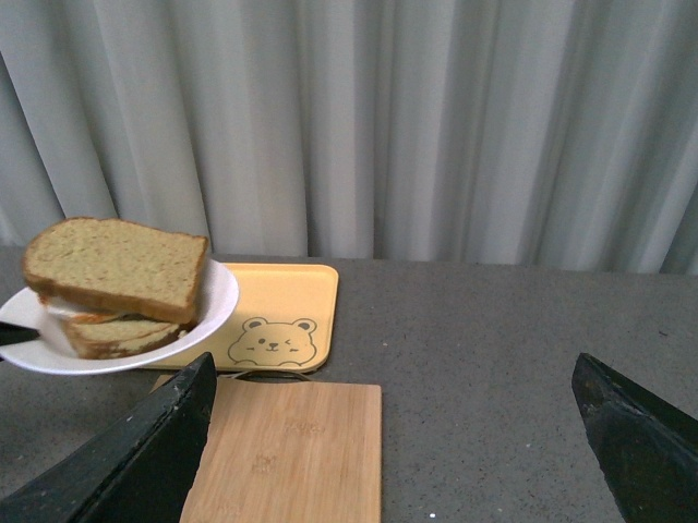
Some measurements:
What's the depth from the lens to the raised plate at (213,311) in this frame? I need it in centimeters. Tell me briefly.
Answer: It's 40.8 cm away.
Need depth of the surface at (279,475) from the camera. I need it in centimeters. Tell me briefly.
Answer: It's roughly 36.0 cm from the lens.
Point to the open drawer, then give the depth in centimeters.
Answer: I'd need a view that shows the open drawer, and this one doesn't.
